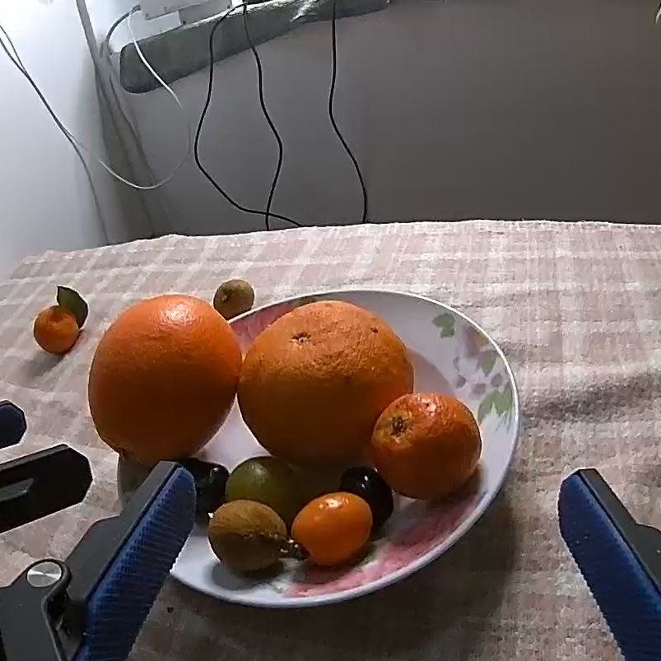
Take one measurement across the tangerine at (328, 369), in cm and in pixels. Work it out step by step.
Actual size ~ 7.0 cm
Endpoints: (270, 450), (370, 313)
Size in pixels = sqrt((370 - 270)**2 + (450 - 313)**2) = 170 px
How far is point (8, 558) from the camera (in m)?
0.20
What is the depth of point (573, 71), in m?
0.52
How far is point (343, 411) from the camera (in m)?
0.19
